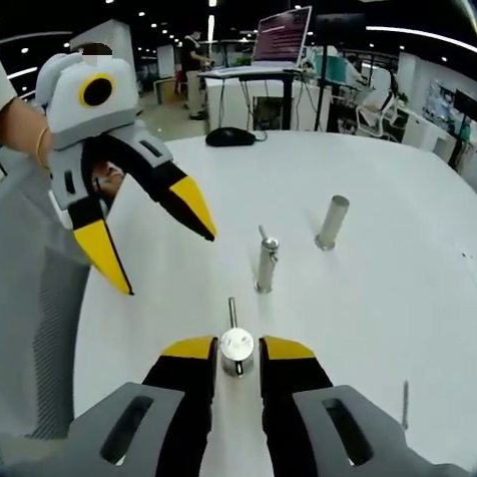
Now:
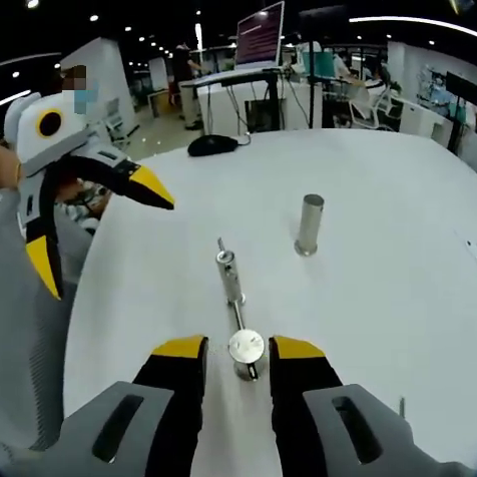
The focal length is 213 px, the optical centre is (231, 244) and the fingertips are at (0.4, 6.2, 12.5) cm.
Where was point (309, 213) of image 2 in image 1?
[333, 212]
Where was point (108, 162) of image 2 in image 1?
[149, 159]
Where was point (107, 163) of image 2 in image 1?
[148, 160]
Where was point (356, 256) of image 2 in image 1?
[367, 255]
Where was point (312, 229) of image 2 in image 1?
[333, 227]
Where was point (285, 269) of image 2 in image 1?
[307, 261]
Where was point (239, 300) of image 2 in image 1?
[268, 285]
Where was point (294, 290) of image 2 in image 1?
[315, 281]
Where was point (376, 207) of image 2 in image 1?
[385, 213]
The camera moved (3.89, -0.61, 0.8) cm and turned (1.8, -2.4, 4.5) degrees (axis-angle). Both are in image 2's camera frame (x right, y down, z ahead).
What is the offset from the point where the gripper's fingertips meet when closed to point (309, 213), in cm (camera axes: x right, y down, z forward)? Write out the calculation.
Same point in image 1: (333, 212)
Lens distortion: too large to triangulate
Depth ≈ 17.9 cm
Right of the camera ≈ 6.9 cm
Down from the camera ≈ -2.8 cm
Offset = (right, down, depth) - fingertips = (6.9, -2.8, 17.9) - (0.4, 6.2, 12.5) = (6.5, -9.0, 5.4) cm
If I closed now, would that point be between the fingertips? no
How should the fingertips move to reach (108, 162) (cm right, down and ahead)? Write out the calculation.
Same point in image 1: (149, 159)
Lens distortion: too large to triangulate
Depth ≈ 16.0 cm
Right of the camera ≈ -11.2 cm
Down from the camera ≈ -7.4 cm
Offset = (right, down, depth) - fingertips = (-11.2, -7.4, 16.0) - (0.4, 6.2, 12.5) = (-11.6, -13.6, 3.5) cm
If I closed now, would that point be between the fingertips? no
